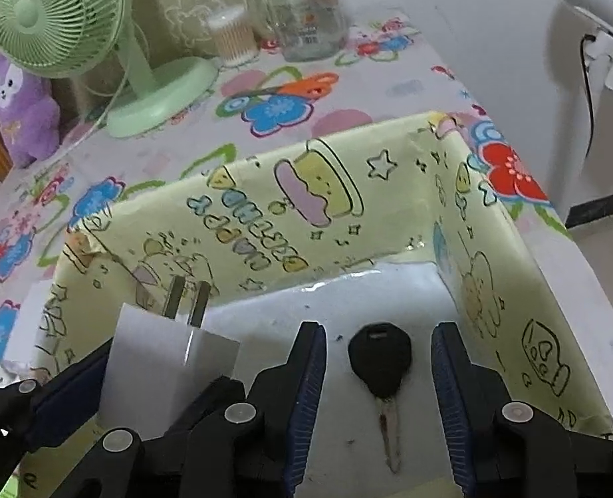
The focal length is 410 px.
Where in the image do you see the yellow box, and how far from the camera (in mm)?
(316, 235), 204 mm

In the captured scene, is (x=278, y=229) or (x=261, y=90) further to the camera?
(x=261, y=90)

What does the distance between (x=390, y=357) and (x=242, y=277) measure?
0.090m

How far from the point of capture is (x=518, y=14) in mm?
538

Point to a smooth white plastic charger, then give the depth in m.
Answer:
(161,361), 0.121 m

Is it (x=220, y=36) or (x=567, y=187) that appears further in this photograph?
(x=567, y=187)

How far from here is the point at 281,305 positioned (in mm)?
235

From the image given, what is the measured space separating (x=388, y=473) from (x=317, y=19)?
0.440 metres

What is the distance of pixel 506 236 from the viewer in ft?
0.386

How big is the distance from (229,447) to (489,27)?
70.6 centimetres

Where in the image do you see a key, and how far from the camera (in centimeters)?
[381,374], 18.6 centimeters

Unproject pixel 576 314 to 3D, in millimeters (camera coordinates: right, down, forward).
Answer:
(142, 37, 183)

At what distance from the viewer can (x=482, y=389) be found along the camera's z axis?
82 mm

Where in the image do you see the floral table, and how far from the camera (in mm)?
(274, 116), 393 mm

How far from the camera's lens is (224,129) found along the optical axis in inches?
15.99

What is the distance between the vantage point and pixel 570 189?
85.5 cm

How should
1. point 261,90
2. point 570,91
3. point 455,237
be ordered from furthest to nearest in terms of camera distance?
point 570,91
point 261,90
point 455,237

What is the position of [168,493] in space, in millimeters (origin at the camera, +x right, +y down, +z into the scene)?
(-32, 52, 74)

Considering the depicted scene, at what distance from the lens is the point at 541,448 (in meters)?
0.060

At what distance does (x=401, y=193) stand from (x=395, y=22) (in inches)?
16.03

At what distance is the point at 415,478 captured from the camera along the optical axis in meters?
0.156
